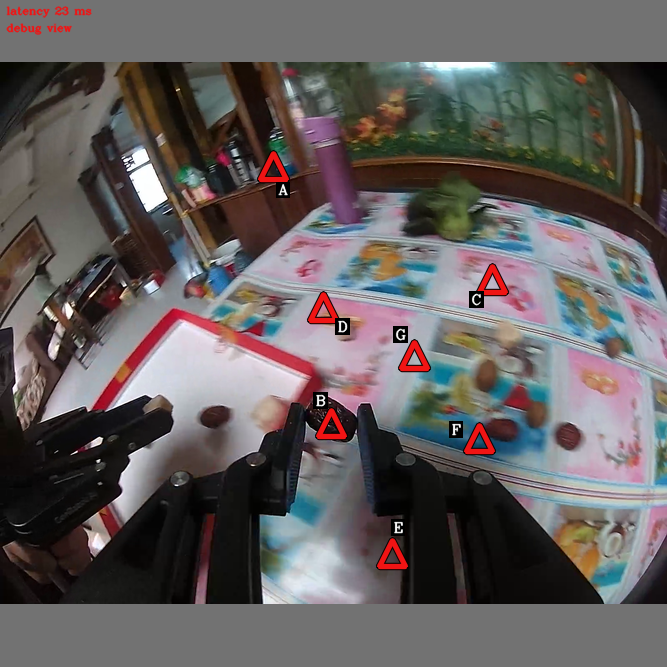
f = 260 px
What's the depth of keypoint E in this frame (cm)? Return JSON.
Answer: {"answer_cm": 12.1}
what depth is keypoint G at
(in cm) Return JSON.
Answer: {"answer_cm": 22.3}
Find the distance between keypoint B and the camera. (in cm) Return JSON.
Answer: {"answer_cm": 11.6}
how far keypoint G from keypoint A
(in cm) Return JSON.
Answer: {"answer_cm": 151.8}
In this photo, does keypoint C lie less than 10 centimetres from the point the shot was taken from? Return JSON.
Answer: {"answer": false}
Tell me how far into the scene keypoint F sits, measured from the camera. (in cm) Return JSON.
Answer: {"answer_cm": 15.8}
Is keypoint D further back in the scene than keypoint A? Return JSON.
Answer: {"answer": false}
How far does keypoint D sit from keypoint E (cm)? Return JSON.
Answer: {"answer_cm": 25.7}
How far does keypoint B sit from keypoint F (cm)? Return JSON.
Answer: {"answer_cm": 12.2}
